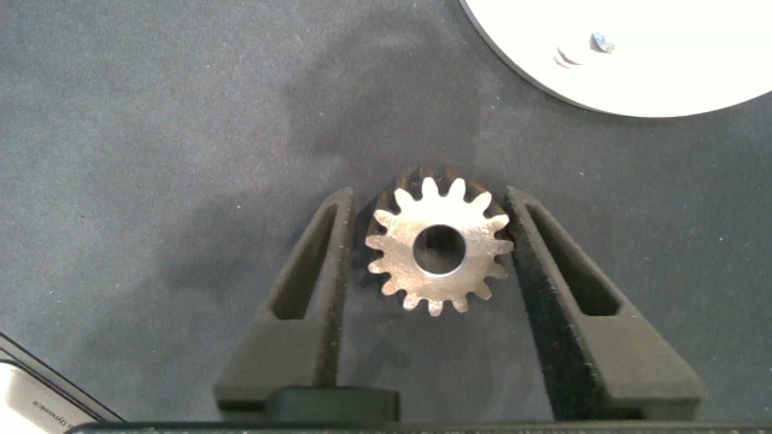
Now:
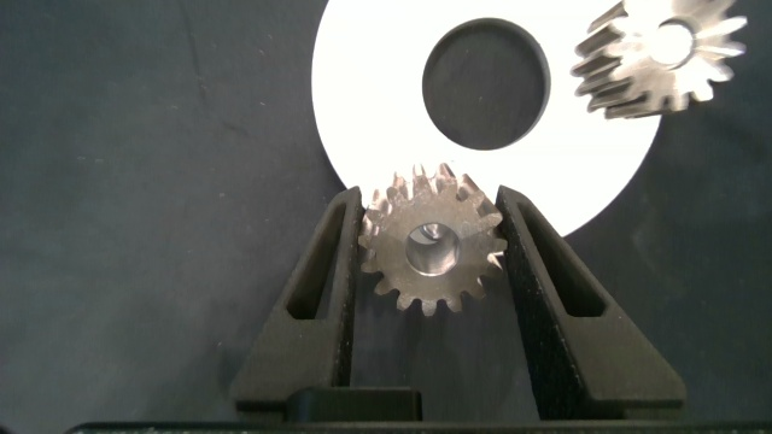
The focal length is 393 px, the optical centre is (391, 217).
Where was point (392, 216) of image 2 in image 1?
moved
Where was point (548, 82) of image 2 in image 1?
out of view
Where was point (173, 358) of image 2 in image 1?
[171, 221]
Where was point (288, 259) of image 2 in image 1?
[348, 95]
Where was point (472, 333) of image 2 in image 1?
[578, 228]
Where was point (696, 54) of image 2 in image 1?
out of view
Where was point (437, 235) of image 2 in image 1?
moved
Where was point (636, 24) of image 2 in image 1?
out of view
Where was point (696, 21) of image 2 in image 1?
out of view
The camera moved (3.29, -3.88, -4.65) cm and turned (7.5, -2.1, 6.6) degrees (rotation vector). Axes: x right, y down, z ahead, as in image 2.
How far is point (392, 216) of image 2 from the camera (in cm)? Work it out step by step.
Match in image 1: it moved, so can't triangulate
Estimated depth ≈ 10.4 cm
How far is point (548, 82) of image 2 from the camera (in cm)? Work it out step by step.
Match in image 1: out of view, so can't triangulate
Estimated depth ≈ 15.2 cm
